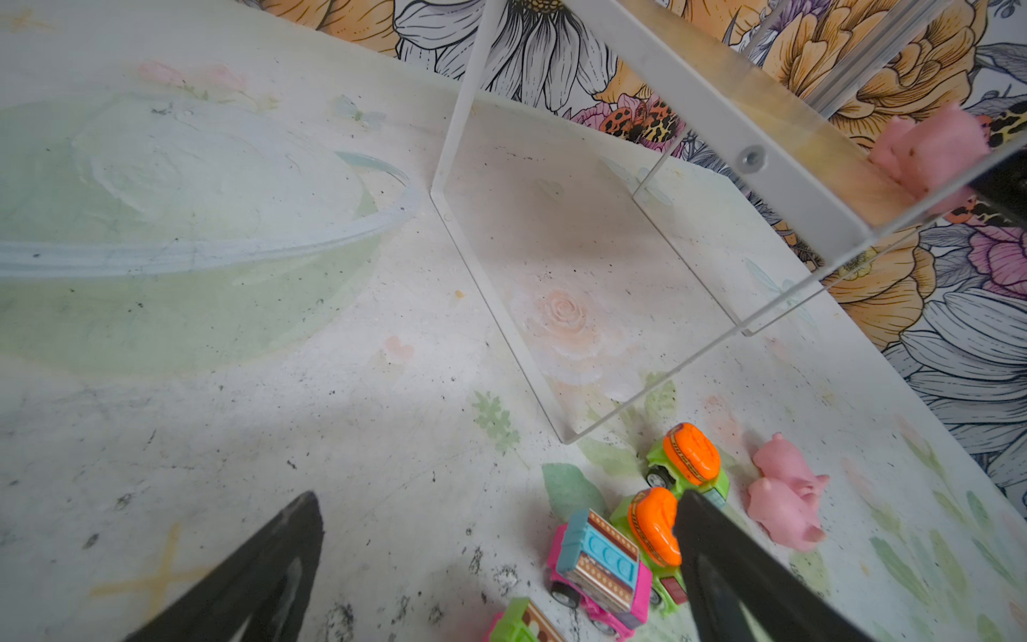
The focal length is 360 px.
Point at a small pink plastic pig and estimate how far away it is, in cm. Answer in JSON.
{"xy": [786, 516], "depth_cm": 23.3}
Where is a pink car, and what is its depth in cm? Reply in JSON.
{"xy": [629, 618], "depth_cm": 15.0}
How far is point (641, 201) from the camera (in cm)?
46.5
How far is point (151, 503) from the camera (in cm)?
12.8
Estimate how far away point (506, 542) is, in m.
0.170
